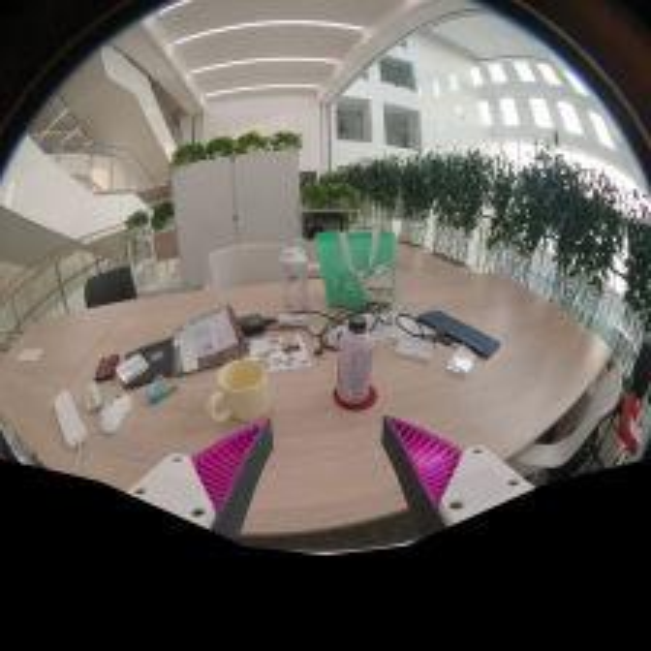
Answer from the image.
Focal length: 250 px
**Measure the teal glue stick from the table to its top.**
approximately 18 millimeters

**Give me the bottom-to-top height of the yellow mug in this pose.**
approximately 78 millimeters

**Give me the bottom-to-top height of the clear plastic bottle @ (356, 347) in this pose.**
approximately 158 millimeters

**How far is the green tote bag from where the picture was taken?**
approximately 801 millimeters

